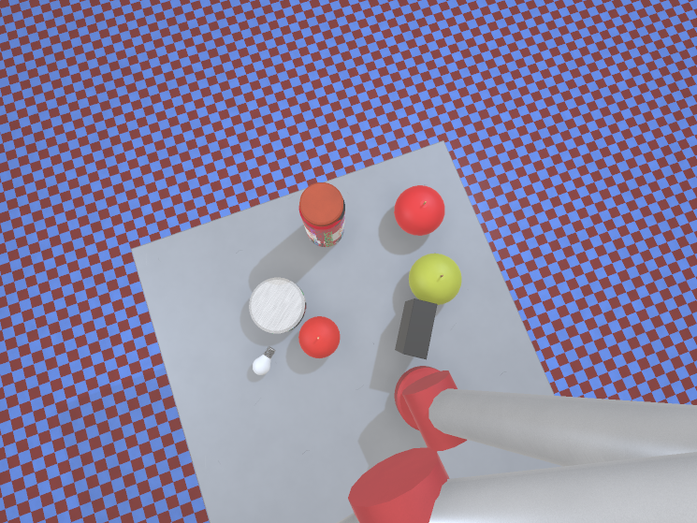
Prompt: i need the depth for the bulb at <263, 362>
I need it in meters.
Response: Roughly 0.597 m from the viewpoint.

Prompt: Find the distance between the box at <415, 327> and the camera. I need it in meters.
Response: 0.552 m from the camera.

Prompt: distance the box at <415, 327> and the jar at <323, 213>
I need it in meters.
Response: Approximately 0.204 m.

